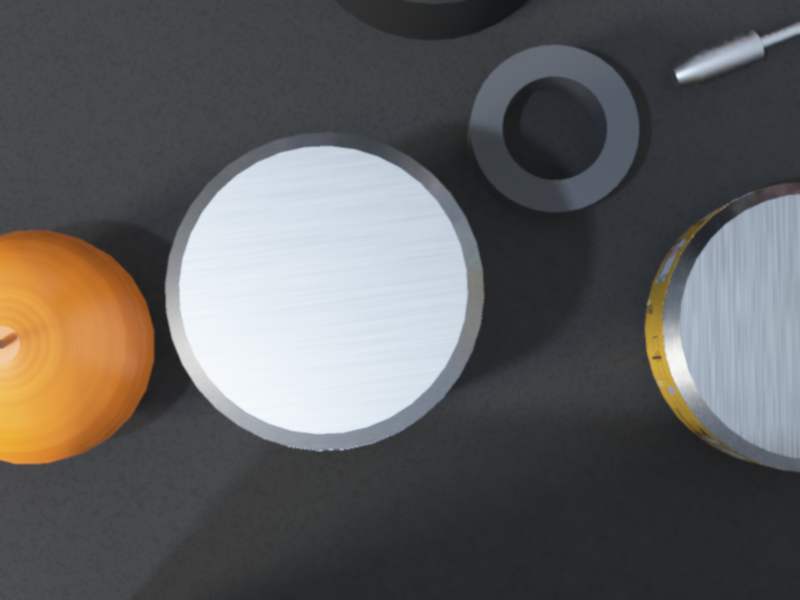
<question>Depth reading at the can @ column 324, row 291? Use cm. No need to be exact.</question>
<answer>The estimated depth of the can @ column 324, row 291 from the camera is 28 cm.</answer>
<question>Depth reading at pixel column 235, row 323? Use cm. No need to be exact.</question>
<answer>The estimated depth of pixel column 235, row 323 from the camera is 28 cm.</answer>
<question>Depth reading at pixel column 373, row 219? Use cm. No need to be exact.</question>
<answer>The estimated depth of pixel column 373, row 219 from the camera is 29 cm.</answer>
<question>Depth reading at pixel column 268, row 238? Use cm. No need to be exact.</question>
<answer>The estimated depth of pixel column 268, row 238 from the camera is 28 cm.</answer>
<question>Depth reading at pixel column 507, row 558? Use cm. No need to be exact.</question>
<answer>The estimated depth of pixel column 507, row 558 from the camera is 39 cm.</answer>
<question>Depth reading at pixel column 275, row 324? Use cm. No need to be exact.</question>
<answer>The estimated depth of pixel column 275, row 324 from the camera is 28 cm.</answer>
